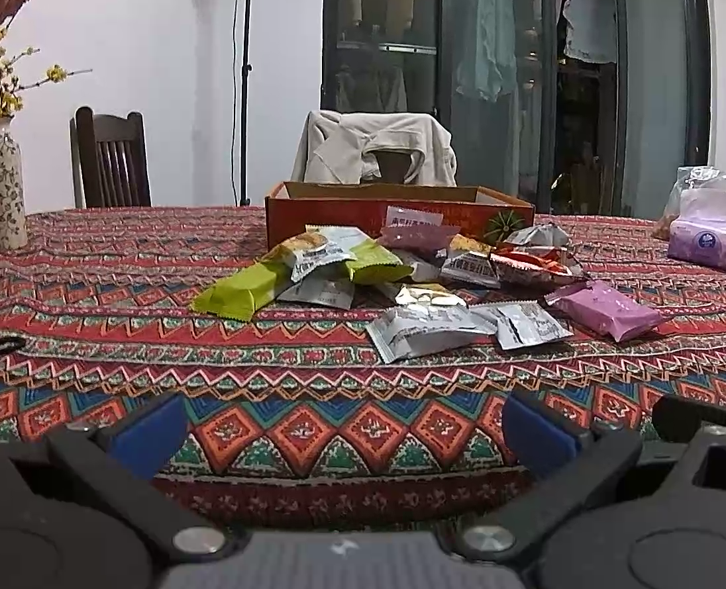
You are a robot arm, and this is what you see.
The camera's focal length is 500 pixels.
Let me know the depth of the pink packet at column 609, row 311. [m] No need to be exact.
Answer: Roughly 0.36 m
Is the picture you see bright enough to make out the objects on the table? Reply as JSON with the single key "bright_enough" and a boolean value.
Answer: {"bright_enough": true}
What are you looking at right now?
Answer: I see a table with a patterned cloth, holding a pile of small snack-like packets in front of an open reddish box, with my gripper jaws in the foreground and chairs and glass doors behind.
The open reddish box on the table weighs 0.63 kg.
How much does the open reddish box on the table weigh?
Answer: The open reddish box weighs 0.63 kg.
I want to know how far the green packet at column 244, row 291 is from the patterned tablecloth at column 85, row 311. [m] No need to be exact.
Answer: Roughly 0.14 m
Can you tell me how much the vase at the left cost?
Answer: I can't tell what the vase cost just from looking at it.
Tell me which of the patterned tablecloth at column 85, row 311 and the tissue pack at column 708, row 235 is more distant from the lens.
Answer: The tissue pack
